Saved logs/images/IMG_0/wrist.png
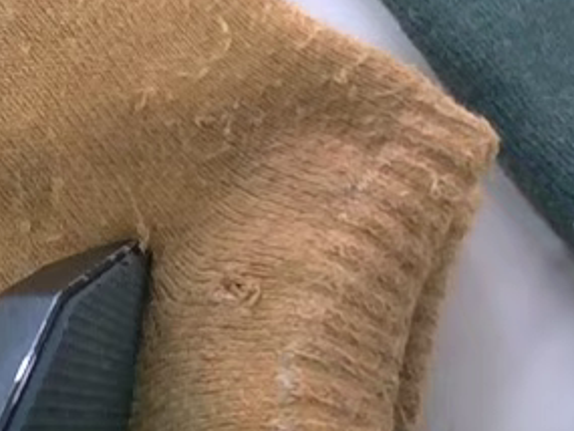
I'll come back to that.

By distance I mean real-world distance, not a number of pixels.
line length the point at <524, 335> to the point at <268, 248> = 2 in.
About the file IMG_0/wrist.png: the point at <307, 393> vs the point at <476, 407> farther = The point at <476, 407>.
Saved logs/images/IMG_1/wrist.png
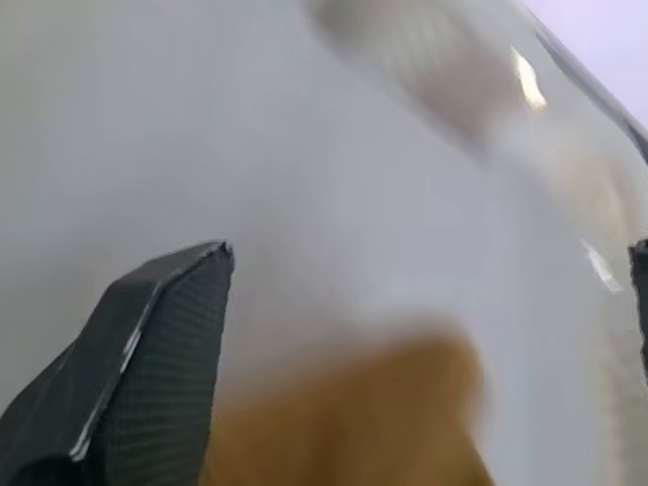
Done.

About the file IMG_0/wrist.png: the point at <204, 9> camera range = 4 in.
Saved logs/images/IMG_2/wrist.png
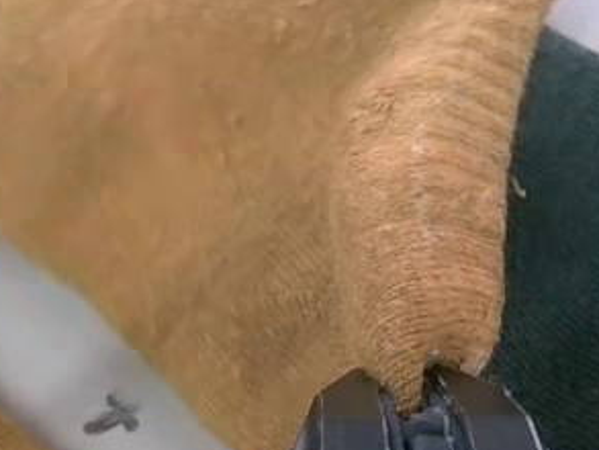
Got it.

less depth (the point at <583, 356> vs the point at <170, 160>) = The point at <583, 356>.
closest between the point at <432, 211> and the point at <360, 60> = The point at <432, 211>.
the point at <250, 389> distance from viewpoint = 4 in.
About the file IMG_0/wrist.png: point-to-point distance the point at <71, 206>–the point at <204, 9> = 1 in.
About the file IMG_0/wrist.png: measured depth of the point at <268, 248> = 4 in.
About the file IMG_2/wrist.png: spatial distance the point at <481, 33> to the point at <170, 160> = 2 in.
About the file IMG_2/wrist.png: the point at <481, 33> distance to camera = 5 in.
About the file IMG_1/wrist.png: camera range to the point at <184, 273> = 3 in.
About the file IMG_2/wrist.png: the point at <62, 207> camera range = 5 in.
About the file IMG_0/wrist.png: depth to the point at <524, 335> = 5 in.
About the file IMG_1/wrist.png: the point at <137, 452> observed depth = 3 in.
